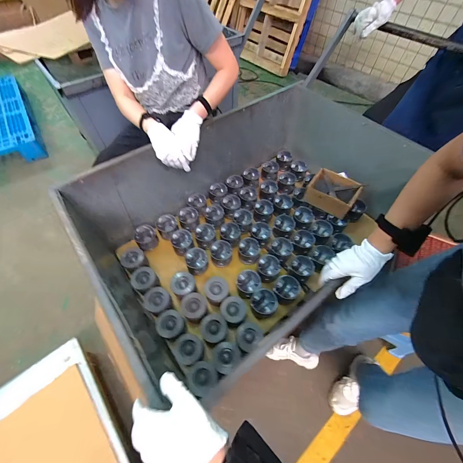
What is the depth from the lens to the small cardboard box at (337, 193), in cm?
102.9
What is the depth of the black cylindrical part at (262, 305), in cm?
84.0
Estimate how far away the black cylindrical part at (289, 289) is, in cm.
87.2
